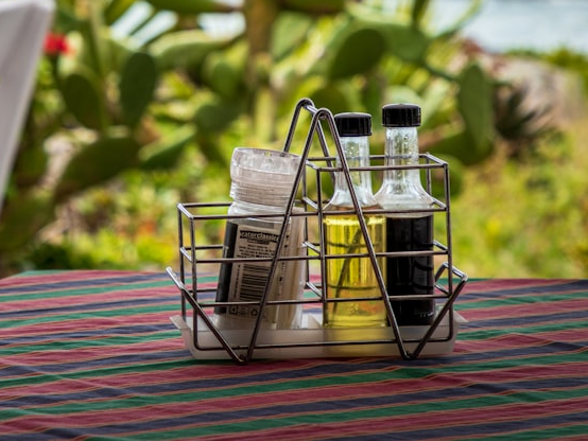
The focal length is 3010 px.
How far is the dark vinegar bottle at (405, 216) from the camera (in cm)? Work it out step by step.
Edge pixels: (393, 103), (422, 325)
Real size ≈ 19.2 cm
Size in pixels = √((422 - 393)² + (325 - 103)²) = 224 px
Depth = focal length · real size / size in pixels = 3010 · 19.2 / 224 = 258.0 cm
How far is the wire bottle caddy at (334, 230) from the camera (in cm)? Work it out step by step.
Edge pixels: (167, 273), (466, 275)
Real size ≈ 25.6 cm
Size in pixels = √((466 - 167)² + (275 - 273)²) = 299 px
Depth = focal length · real size / size in pixels = 3010 · 25.6 / 299 = 257.7 cm
